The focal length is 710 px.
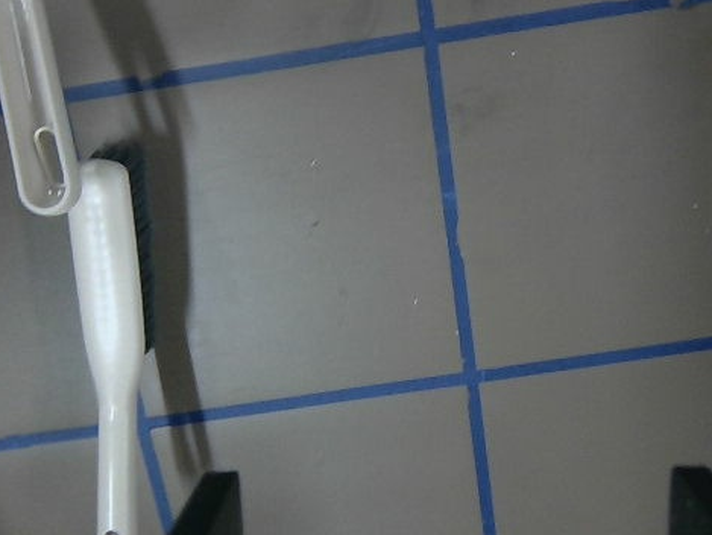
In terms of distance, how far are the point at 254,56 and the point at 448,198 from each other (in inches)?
6.13

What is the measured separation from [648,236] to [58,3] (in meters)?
0.413

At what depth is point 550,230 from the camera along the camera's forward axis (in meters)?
0.471

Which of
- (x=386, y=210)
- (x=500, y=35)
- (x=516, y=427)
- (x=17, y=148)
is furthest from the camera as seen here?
(x=516, y=427)

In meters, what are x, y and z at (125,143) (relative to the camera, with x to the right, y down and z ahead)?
(-0.151, -0.082, 0.470)

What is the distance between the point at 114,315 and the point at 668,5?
0.395 metres

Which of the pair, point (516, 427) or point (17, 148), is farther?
point (516, 427)

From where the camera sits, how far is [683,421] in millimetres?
507

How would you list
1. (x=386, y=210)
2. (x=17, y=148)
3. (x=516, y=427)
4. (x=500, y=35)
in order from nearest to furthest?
(x=17, y=148) → (x=500, y=35) → (x=386, y=210) → (x=516, y=427)

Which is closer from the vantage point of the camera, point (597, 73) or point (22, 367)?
point (597, 73)

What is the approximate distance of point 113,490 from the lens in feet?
1.496

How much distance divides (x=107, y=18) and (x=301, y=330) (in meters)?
0.240

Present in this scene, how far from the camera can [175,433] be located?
1.737ft

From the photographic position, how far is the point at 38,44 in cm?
37.8

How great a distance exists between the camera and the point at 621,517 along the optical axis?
0.532 metres

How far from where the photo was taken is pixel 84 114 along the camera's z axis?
466 millimetres

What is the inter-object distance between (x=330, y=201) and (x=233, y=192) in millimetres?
65

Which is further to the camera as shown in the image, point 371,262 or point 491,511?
point 491,511

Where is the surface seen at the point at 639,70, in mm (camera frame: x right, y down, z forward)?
(182, -126, 437)

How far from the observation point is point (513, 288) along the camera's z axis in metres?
0.485

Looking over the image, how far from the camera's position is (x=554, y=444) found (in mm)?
518

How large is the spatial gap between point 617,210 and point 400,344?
6.91 inches

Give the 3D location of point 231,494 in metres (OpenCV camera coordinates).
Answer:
(-0.024, 0.044, 0.142)
